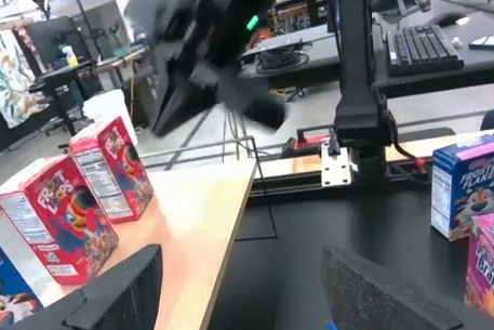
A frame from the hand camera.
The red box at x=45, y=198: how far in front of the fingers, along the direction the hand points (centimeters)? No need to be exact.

21

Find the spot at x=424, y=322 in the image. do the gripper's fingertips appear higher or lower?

higher

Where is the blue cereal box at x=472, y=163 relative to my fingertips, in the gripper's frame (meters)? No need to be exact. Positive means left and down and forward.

-0.30, 0.05, 0.30

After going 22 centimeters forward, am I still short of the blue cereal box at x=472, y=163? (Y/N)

Y

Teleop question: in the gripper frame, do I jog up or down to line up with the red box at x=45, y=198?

down

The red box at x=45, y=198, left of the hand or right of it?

left

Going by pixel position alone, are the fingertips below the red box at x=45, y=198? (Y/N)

Y

